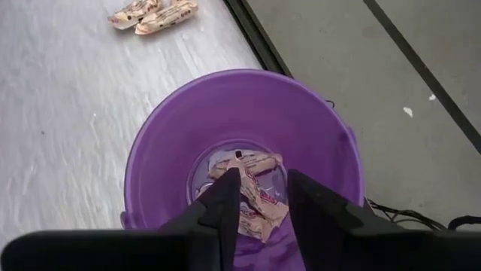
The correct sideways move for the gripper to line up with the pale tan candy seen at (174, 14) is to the left.
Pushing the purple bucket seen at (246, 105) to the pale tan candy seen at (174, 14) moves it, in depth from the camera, farther
